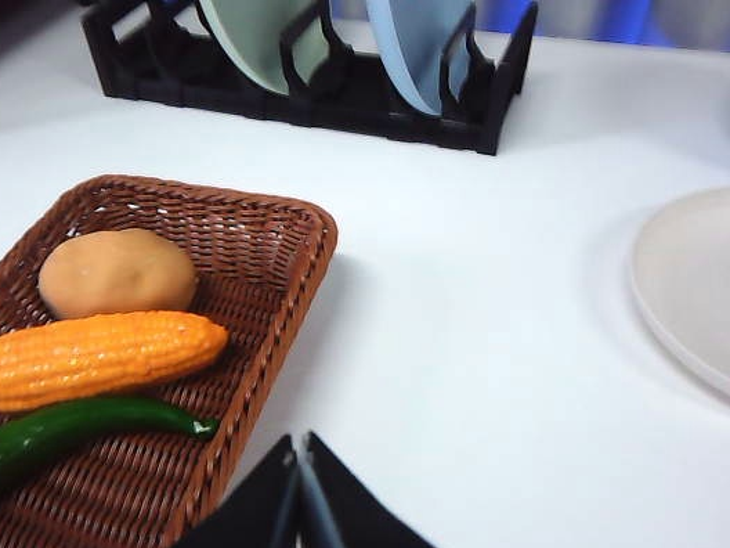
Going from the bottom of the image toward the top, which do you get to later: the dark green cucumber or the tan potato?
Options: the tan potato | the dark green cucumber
the tan potato

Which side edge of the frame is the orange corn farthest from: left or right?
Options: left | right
right

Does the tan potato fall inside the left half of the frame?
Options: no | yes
yes

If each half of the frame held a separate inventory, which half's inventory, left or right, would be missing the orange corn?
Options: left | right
right

